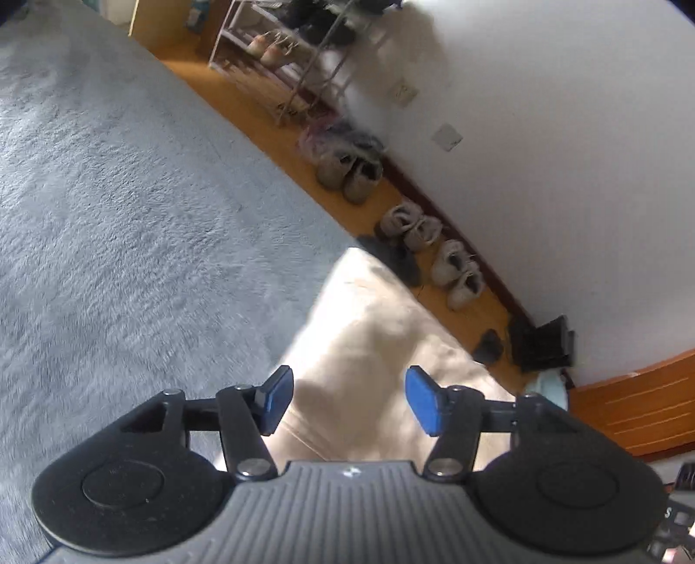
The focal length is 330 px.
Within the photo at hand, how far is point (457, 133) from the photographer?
98.6cm

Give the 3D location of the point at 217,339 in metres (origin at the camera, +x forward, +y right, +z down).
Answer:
(0.190, -0.084, 0.026)

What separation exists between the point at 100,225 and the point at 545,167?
3.829 ft

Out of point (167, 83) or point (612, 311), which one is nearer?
point (167, 83)

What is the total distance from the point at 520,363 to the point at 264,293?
1.207m

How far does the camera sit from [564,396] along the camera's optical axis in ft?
3.738

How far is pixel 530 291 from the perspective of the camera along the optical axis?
1.246 metres

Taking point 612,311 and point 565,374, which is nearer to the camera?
point 612,311

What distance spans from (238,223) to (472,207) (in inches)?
43.64

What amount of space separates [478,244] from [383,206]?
0.432 m

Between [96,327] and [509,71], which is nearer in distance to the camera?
[96,327]

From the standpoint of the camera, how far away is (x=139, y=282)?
0.561 ft

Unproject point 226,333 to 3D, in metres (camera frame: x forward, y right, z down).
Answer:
(0.195, -0.080, 0.022)

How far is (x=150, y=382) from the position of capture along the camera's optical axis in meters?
0.153

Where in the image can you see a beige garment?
[369,330]

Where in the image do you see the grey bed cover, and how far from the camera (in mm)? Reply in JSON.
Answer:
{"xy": [130, 195], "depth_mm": 185}

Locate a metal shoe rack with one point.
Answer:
(308,70)

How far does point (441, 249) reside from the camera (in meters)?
1.169

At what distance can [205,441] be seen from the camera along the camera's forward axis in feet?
0.517

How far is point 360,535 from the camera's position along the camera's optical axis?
0.045 m

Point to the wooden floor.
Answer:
[261, 104]
